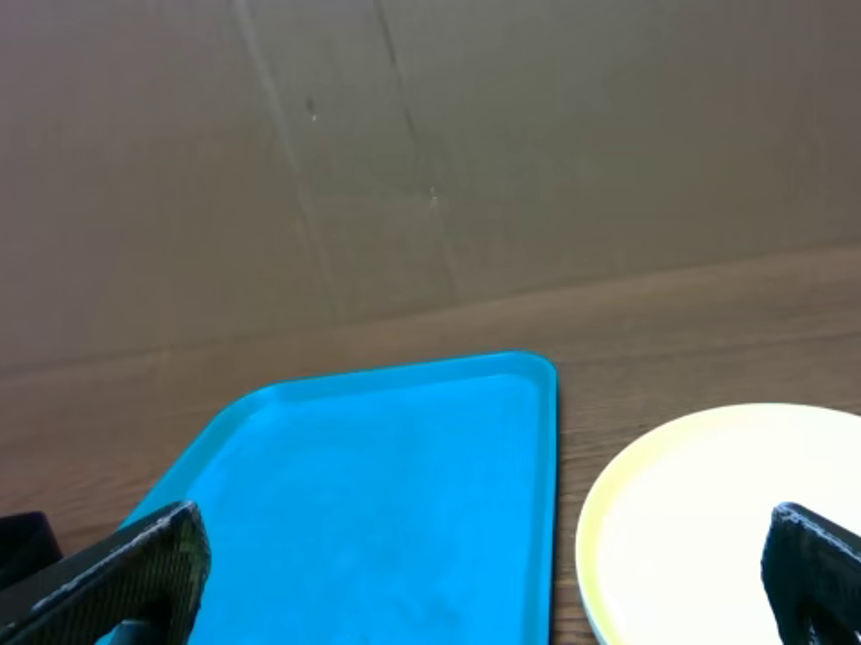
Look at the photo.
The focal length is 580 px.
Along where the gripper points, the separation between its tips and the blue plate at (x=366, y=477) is 25.2 centimeters.
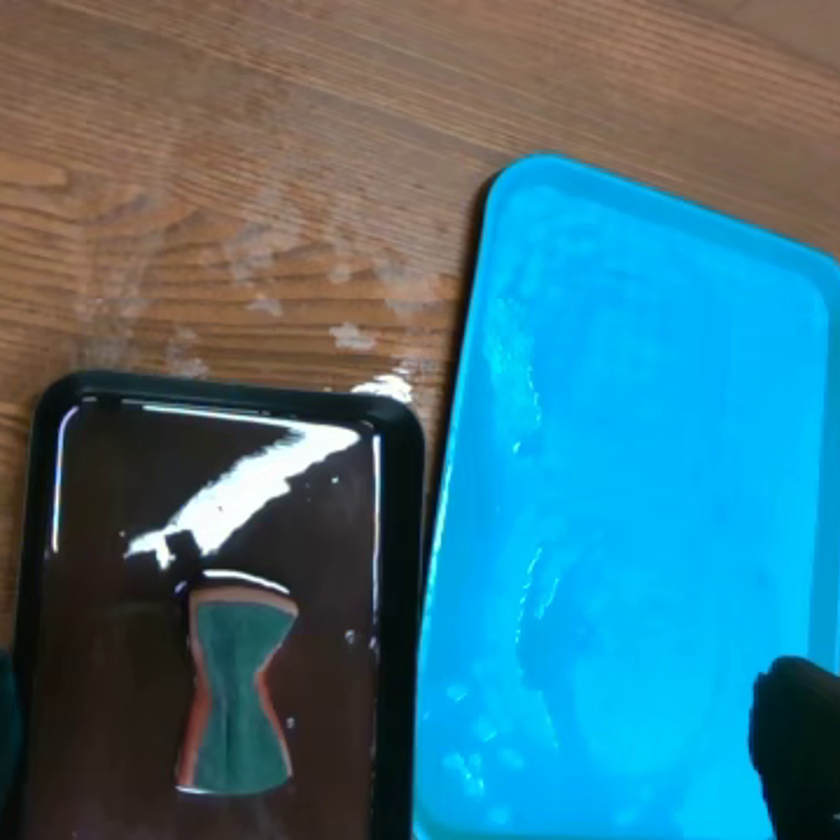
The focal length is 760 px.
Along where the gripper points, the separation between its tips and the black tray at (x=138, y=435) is 26.6 centimeters.
